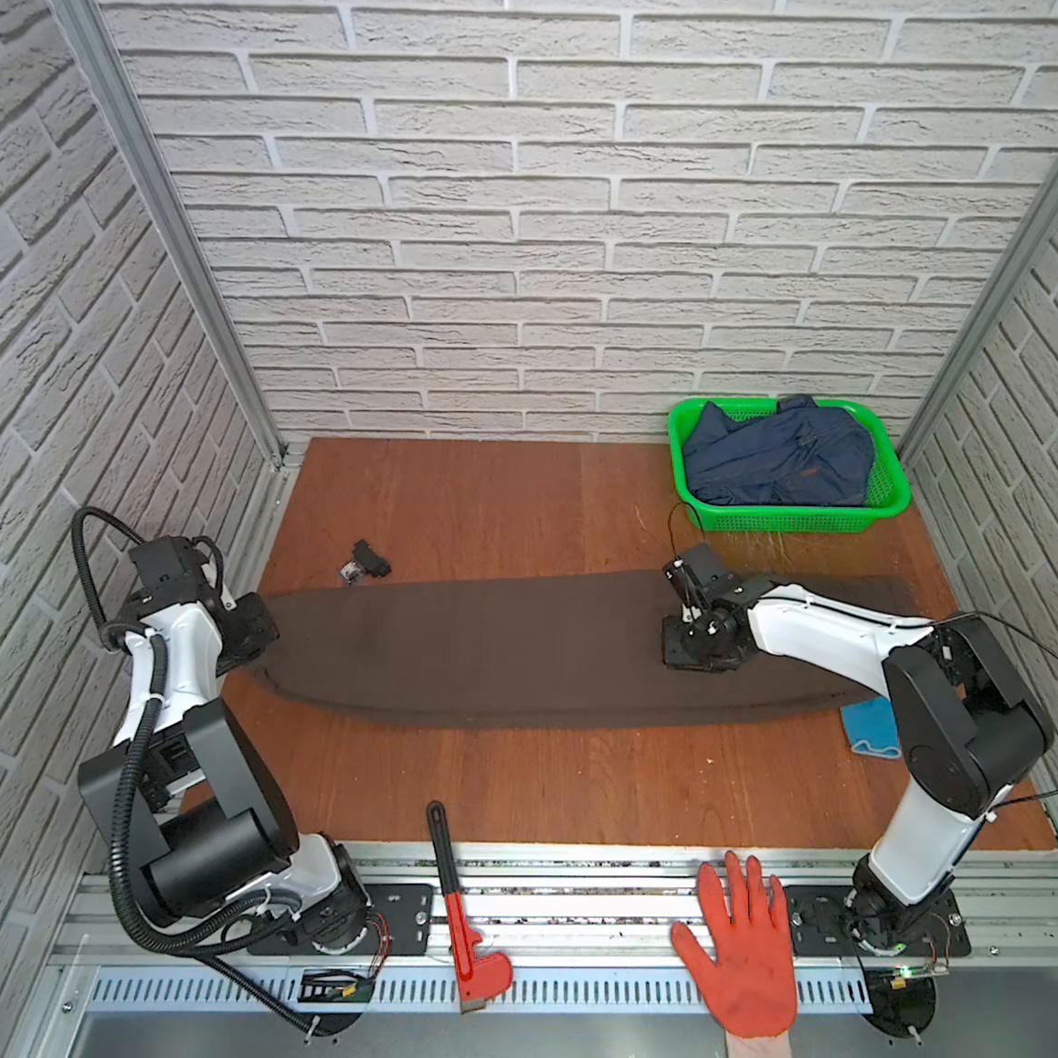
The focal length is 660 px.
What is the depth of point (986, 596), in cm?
105.3
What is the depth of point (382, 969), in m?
0.724
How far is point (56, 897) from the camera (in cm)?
73.5
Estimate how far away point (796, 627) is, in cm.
63.3
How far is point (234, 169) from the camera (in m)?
0.889
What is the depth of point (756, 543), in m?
1.116
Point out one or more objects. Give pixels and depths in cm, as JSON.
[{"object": "small black electronics box", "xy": [317, 985], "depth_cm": 73.8}, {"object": "navy blue trousers", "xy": [807, 453], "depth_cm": 114.3}, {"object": "green plastic basket", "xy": [889, 493], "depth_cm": 110.3}, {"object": "red pipe wrench", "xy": [481, 969], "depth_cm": 71.0}]
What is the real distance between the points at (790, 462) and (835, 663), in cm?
61.1
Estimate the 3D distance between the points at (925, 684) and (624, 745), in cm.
47.7
